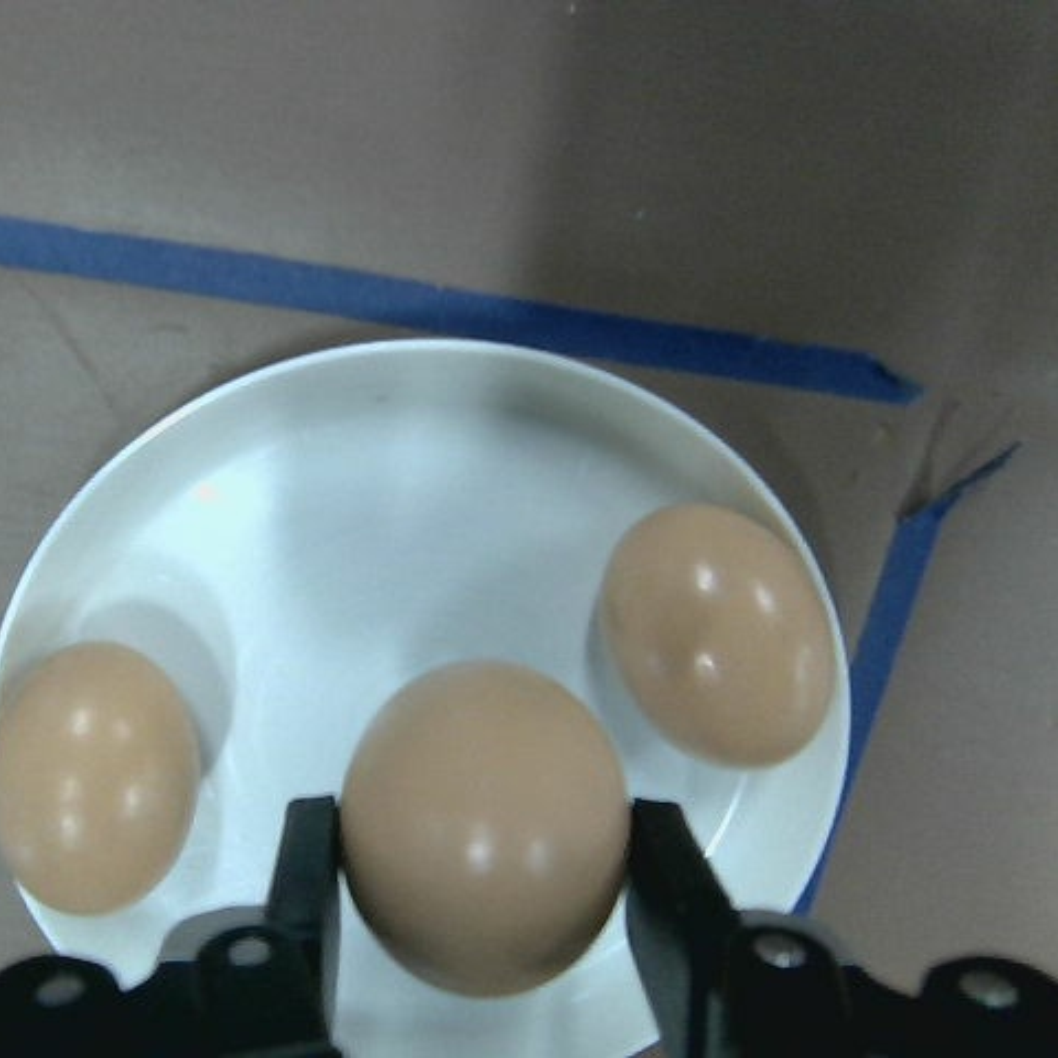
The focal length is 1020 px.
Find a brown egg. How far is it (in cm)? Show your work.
Location: (488, 821)
Edges: (486, 662), (486, 995)
Apparent size = 995 − 662 = 333 px
Real size ≈ 4.4 cm
Distance = focal length × real size ÷ apparent size = 1020 × 4.4 ÷ 333 = 13.5 cm
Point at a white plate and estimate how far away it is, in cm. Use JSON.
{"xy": [364, 516], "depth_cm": 21.4}
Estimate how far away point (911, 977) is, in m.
0.261
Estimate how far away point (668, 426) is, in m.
0.199
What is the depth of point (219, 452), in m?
0.204
